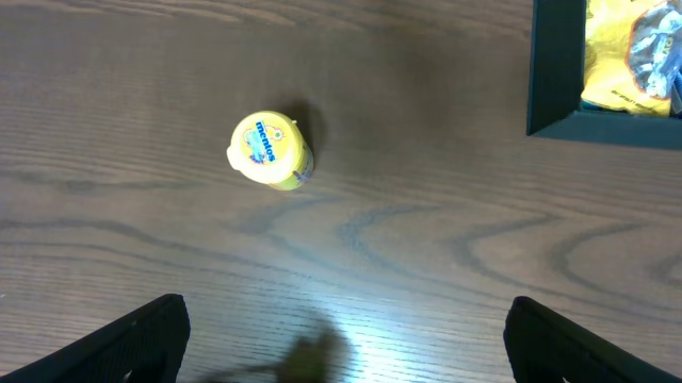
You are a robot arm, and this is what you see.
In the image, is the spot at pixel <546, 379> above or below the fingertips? Below
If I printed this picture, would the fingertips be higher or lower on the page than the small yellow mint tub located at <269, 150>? Lower
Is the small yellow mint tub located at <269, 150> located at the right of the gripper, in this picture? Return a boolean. False
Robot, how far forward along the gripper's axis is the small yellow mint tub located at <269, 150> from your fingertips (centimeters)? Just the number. 17.9
